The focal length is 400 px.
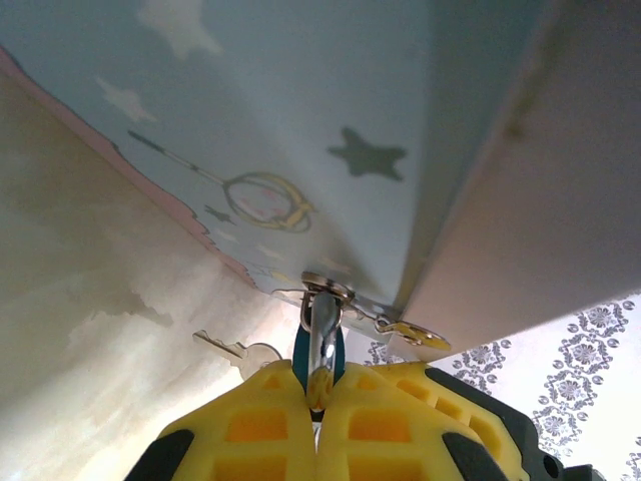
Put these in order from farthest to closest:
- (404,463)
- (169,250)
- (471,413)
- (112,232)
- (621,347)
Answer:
(621,347), (471,413), (169,250), (112,232), (404,463)

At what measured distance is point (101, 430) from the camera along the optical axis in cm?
10.0

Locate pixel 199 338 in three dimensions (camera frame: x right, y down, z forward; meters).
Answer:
(-0.038, 0.031, 0.131)

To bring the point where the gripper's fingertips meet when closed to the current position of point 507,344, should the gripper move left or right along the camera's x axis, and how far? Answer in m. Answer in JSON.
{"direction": "right", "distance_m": 0.301}

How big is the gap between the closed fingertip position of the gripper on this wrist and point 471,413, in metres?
0.06

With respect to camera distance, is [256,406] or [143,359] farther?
[143,359]

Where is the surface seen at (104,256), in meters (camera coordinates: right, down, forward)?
(-0.043, 0.002, 0.080)

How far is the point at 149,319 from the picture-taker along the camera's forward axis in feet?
0.34

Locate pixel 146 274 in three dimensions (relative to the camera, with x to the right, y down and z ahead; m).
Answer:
(-0.040, 0.007, 0.095)

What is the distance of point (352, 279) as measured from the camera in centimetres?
8.5

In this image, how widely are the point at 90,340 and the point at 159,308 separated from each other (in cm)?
2.2

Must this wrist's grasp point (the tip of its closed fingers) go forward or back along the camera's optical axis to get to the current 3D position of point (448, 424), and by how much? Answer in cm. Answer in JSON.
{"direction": "back", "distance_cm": 2.8}

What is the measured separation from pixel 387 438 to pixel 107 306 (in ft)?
0.21

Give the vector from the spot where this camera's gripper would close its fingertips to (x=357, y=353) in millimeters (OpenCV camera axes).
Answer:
(70, 145, 552)

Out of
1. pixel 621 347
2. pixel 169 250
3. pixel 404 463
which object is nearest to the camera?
pixel 404 463

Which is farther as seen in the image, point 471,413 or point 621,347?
point 621,347

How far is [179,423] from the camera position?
0.216 feet

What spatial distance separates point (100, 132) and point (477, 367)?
66.3 centimetres

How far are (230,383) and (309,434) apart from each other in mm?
127

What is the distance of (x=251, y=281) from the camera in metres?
0.14

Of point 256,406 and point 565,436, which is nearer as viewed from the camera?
point 256,406

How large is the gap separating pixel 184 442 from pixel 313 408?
2.3cm

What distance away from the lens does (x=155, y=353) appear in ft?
0.37

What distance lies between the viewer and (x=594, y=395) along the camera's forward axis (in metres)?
0.58

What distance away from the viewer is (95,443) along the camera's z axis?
0.327 ft

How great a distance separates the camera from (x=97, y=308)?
0.08m
